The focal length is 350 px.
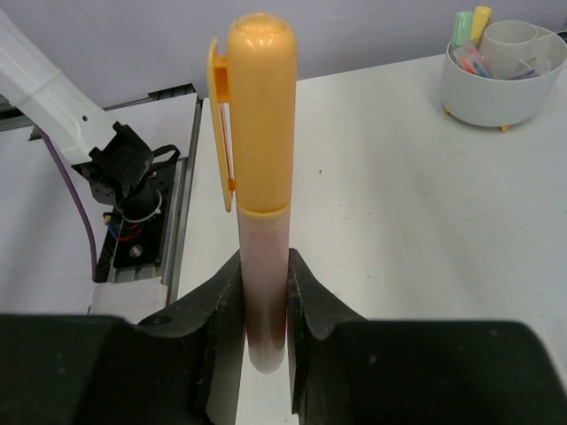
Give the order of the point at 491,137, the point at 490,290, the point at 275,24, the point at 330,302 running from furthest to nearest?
the point at 491,137 > the point at 490,290 > the point at 330,302 > the point at 275,24

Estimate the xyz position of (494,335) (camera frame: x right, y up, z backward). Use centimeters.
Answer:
(2.1, -1.1, -3.3)

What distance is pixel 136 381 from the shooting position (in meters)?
0.039

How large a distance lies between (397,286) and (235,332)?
35.5 cm

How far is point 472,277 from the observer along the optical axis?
39.8 centimetres

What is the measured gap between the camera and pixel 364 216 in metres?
0.472

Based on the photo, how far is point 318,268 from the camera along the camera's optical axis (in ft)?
1.439

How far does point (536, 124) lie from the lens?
0.513 meters

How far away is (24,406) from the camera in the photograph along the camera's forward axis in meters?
0.029

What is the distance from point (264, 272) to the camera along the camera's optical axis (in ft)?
0.334

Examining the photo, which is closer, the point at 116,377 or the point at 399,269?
the point at 116,377

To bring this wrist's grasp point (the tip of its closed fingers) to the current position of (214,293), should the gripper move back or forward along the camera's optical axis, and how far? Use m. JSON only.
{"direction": "back", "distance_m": 0.056}

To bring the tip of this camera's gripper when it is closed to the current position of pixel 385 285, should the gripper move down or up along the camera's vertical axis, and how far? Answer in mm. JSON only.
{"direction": "down", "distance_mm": 64}

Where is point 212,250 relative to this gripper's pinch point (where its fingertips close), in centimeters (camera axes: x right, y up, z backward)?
(-9.3, -2.8, -33.3)

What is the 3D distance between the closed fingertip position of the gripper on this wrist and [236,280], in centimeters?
4.3

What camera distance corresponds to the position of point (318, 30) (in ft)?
2.132

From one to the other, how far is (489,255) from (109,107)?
30.22 inches

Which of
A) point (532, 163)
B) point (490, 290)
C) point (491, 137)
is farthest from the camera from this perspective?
point (491, 137)

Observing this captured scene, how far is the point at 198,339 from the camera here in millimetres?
51

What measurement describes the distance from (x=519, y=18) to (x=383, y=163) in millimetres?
437

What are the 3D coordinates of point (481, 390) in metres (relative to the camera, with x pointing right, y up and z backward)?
(0.017, -0.015, -0.030)

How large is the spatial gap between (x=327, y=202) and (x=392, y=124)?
187 mm

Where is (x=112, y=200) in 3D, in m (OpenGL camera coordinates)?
(-0.226, 0.023, -0.458)

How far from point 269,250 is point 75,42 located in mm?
751

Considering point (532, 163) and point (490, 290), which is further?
point (532, 163)

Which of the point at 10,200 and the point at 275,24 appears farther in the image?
the point at 10,200

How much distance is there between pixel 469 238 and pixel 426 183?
99 millimetres
